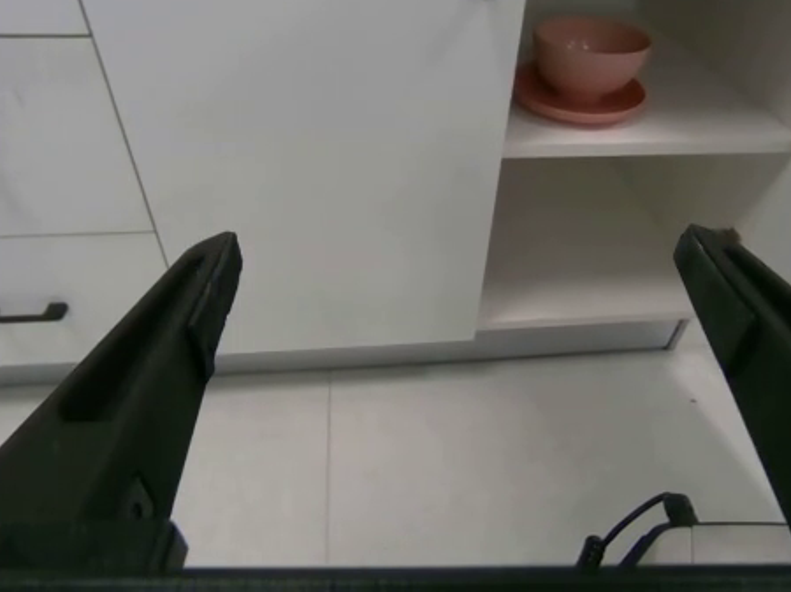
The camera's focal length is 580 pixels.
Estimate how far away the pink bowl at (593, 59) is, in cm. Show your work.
True span ~ 12.6 cm
Edges: (537, 59), (645, 59)
Apparent span = 645 - 537 = 108 px
Depth = focal length * true span / apparent span = 580 * 12.6 / 108 = 67.7 cm
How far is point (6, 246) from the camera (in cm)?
62.9
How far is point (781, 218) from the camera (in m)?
0.715
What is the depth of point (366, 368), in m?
0.889
